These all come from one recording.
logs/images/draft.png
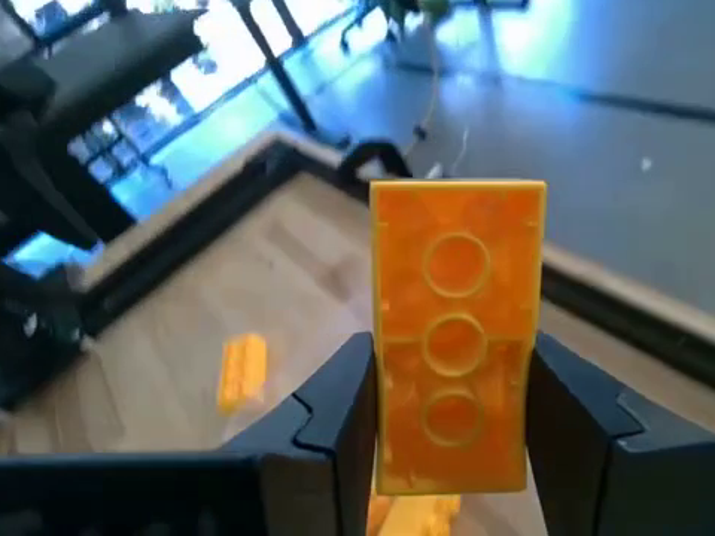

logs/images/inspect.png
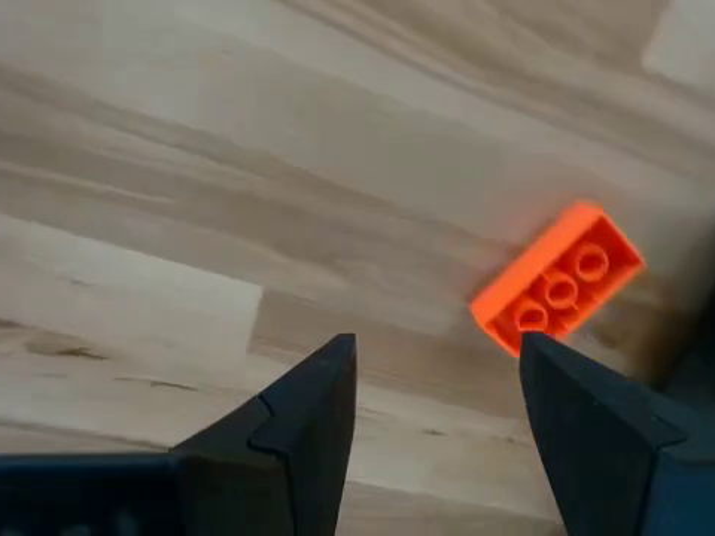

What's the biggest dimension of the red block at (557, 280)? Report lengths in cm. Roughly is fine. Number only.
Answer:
6
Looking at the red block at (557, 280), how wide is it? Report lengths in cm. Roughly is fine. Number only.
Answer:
4
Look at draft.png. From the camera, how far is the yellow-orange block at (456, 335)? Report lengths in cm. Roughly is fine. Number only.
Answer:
9
